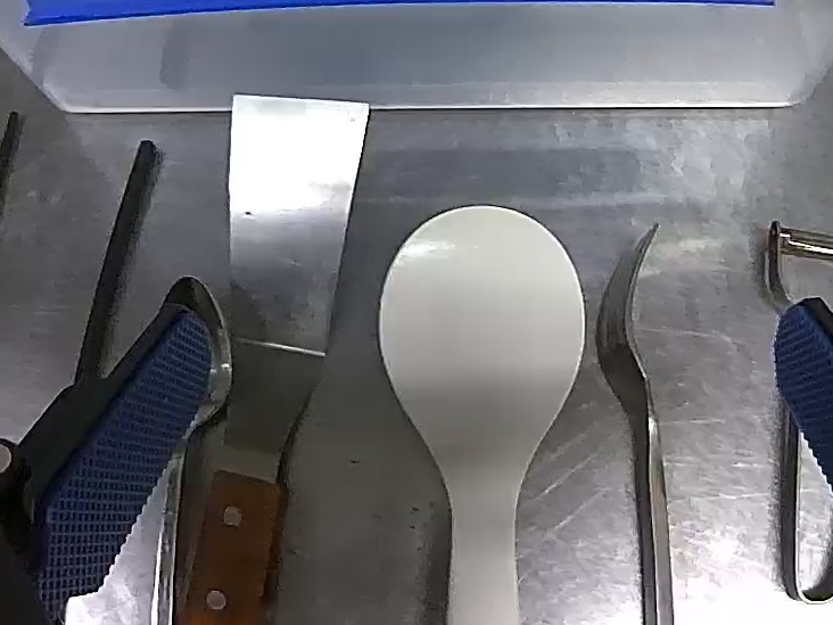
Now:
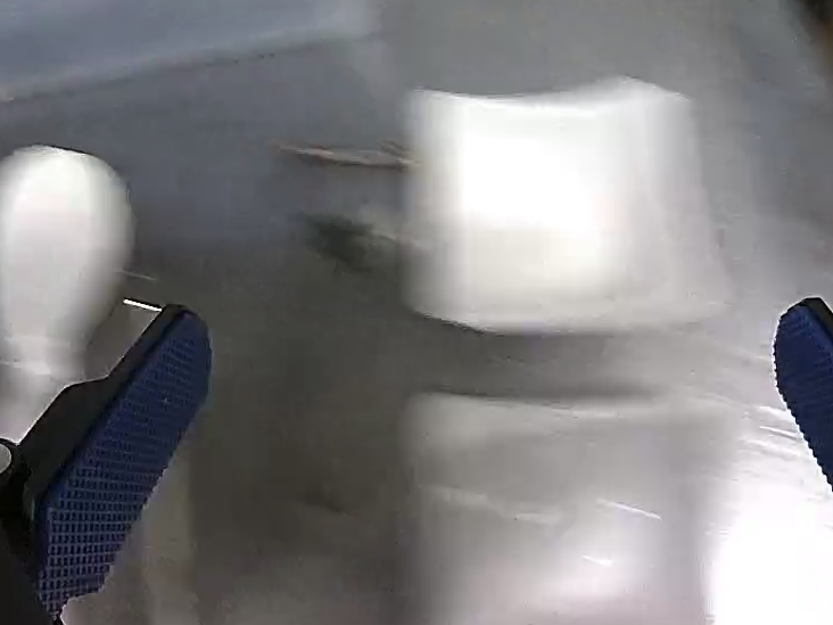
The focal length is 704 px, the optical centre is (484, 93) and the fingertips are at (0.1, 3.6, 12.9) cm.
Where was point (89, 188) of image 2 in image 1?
[542, 259]
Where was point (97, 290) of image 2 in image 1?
[559, 385]
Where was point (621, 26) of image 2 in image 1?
out of view
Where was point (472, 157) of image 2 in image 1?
out of view
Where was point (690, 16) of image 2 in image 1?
out of view
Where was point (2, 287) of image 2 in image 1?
[387, 369]
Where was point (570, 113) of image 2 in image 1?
out of view
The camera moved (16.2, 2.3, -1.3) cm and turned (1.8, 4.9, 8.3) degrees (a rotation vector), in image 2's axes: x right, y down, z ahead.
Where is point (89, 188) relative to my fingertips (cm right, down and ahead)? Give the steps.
Same point in image 1: (542, 259)
Lens distortion: too large to triangulate
Depth by eye ≈ 24.6 cm
Right of the camera ≈ -15.7 cm
Down from the camera ≈ 3.8 cm
From the fingertips = (right, down, depth) - fingertips = (-15.7, 3.8, 24.6) - (0.1, 3.6, 12.9) = (-15.8, 0.2, 11.7) cm
Between the fingers? no
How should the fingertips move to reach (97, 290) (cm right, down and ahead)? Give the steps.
Same point in image 1: (559, 385)
Lens distortion: too large to triangulate
Depth by eye ≈ 22.4 cm
Right of the camera ≈ -14.3 cm
Down from the camera ≈ 7.3 cm
From the fingertips = (right, down, depth) - fingertips = (-14.3, 7.3, 22.4) - (0.1, 3.6, 12.9) = (-14.4, 3.7, 9.5) cm
Between the fingers? no
